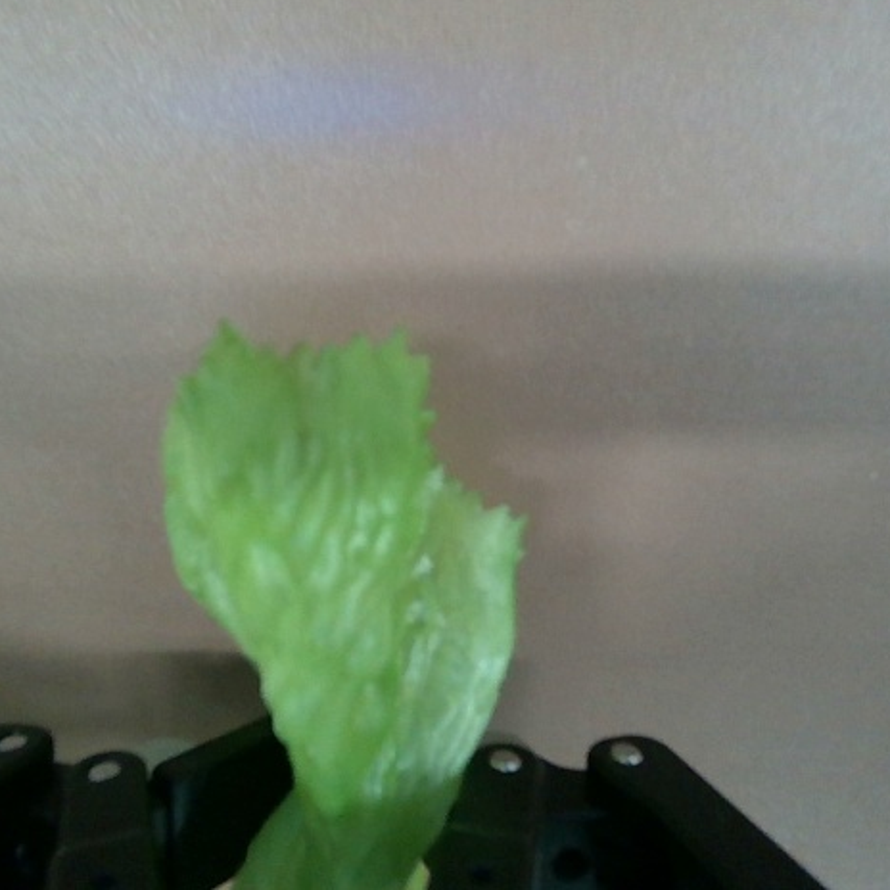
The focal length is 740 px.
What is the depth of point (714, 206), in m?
0.13
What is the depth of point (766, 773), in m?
0.16
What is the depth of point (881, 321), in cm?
13.2
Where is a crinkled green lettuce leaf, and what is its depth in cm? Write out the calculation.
Position in the image: (346, 584)
Edges: (204, 607), (515, 607)
Size in pixels = 515 − 204 = 311 px
True size ≈ 4.9 cm
Distance from the camera = focal length × true size / size in pixels = 740 × 4.9 / 311 = 11.7 cm
